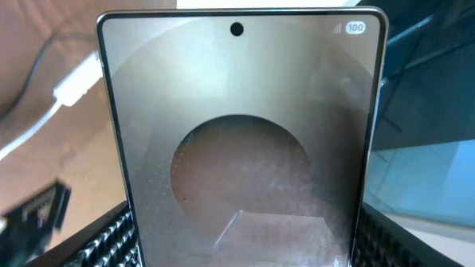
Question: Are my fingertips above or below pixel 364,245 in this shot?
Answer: above

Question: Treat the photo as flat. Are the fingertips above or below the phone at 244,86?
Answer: below

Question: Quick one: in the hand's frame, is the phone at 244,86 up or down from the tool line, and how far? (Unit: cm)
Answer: 4.8 up

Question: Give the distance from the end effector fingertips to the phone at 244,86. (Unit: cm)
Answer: 4.8

